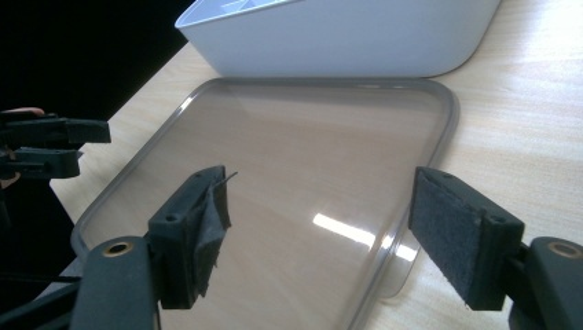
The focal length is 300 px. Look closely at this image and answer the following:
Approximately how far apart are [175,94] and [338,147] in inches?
11.79

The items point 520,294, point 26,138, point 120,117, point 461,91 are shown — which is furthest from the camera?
point 120,117

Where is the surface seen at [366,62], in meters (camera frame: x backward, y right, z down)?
(-0.226, 0.057, -0.077)

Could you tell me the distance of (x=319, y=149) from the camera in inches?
8.72

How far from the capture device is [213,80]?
38.5 centimetres

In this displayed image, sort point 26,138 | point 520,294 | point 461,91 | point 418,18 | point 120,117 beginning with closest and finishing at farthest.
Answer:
point 520,294 < point 418,18 < point 461,91 < point 26,138 < point 120,117

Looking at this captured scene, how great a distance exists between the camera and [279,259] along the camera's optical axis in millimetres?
181

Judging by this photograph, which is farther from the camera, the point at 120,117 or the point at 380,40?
the point at 120,117

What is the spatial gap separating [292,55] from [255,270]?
18.4 cm

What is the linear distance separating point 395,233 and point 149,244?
0.417 feet

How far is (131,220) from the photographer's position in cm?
27.9

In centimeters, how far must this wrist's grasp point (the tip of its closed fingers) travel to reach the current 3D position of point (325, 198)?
8.3

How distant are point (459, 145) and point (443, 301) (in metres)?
0.09

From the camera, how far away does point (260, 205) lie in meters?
0.22

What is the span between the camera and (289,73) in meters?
0.29

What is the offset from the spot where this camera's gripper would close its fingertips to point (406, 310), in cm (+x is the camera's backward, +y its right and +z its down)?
(-2.2, 4.3, 5.9)

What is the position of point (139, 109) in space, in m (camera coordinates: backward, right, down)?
(-0.455, -0.231, -0.085)

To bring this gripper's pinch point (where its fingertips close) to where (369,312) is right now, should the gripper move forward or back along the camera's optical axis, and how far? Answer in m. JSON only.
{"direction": "forward", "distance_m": 0.028}

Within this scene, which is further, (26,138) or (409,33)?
(26,138)

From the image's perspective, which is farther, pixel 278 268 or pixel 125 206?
pixel 125 206

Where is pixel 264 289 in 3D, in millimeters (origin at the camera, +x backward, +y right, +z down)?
(-173, -15, 72)

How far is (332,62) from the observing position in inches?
9.74

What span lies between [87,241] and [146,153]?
0.11 meters

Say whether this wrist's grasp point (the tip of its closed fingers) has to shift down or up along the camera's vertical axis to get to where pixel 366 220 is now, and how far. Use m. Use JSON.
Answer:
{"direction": "down", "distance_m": 0.025}

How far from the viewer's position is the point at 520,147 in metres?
0.15

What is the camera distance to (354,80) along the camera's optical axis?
25.1cm

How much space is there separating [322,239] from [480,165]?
9.5 cm
